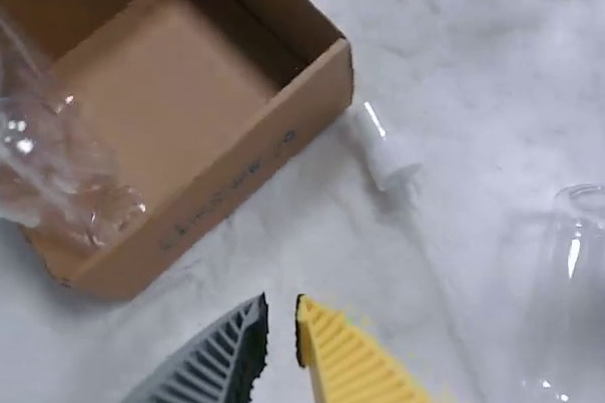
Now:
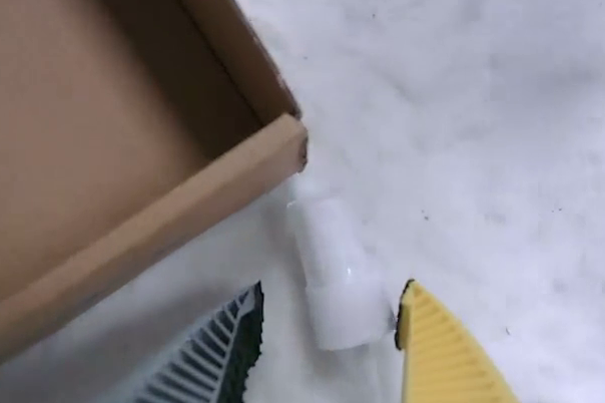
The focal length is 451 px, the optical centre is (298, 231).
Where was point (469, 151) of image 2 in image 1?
[455, 84]
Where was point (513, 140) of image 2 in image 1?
[482, 73]
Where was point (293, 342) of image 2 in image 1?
[366, 206]
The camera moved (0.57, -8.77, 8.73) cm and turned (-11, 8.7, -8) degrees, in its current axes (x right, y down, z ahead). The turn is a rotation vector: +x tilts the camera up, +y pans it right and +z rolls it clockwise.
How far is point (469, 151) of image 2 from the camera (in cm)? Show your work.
Match in image 1: (455, 84)
Lens distortion: small
Without the rotation = (455, 84) rotated by (11, -8.7, 8) degrees = (416, 10)
Shift in y = 10 - 151 = -141 px
Pixels from centre = 10 - 231 = -221 px
Depth = (focal length × move down - pixels from centre × move ahead) / shift = (451 × (-8.77) - (-221) × 8.73) / (-141) = (-3955.27 - (-1929.33)) / (-141) = -2025.94 / (-141) = 14.4 cm
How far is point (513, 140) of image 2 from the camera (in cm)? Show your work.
Match in image 1: (482, 73)
Lens distortion: small
Without the rotation = (482, 73) rotated by (11, -8.7, 8) degrees = (444, 4)
Shift in y = 4 - 140 = -136 px
Pixels from centre = 4 - 231 = -227 px
Depth = (focal length × move down - pixels from centre × move ahead) / shift = (451 × (-8.77) - (-227) × 8.73) / (-136) = (-3955.27 - (-1981.71)) / (-136) = -1973.56 / (-136) = 14.5 cm
